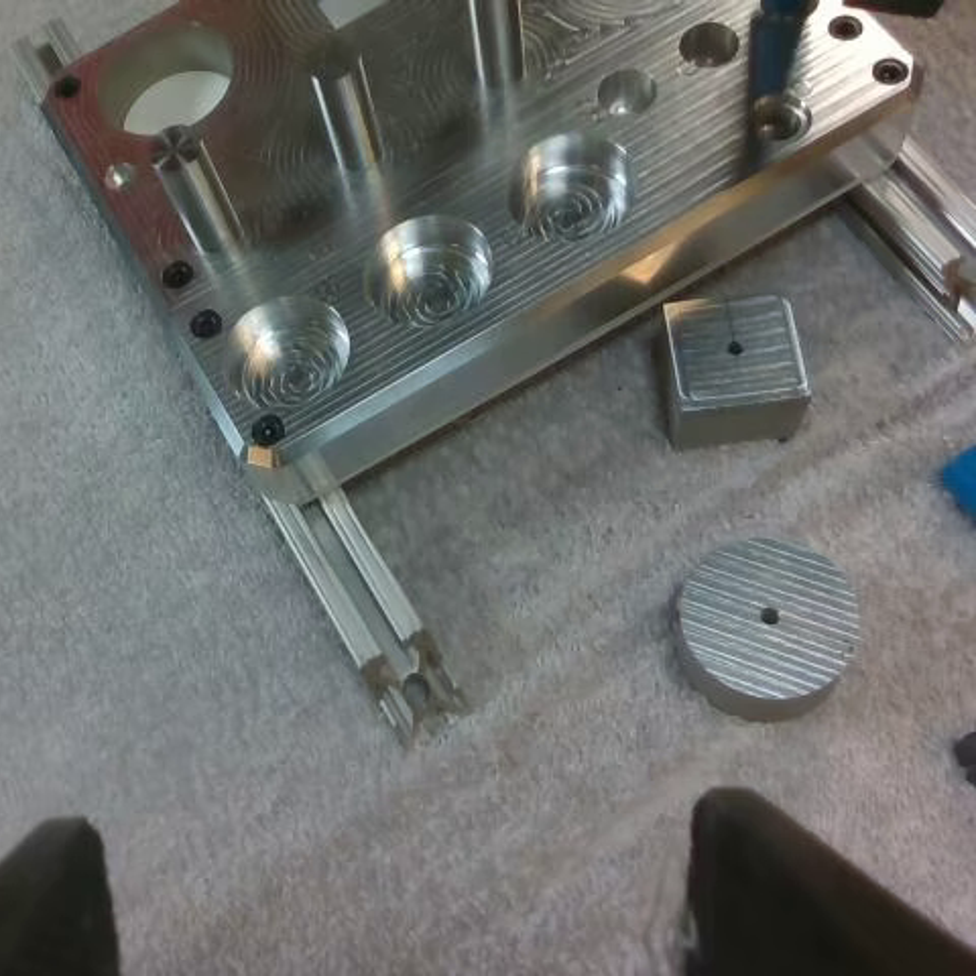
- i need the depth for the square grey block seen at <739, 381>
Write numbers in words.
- Thirty-nine centimetres.
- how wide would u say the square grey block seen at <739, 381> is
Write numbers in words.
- Four centimetres.
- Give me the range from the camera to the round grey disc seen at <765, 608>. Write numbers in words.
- Thirty-six centimetres.
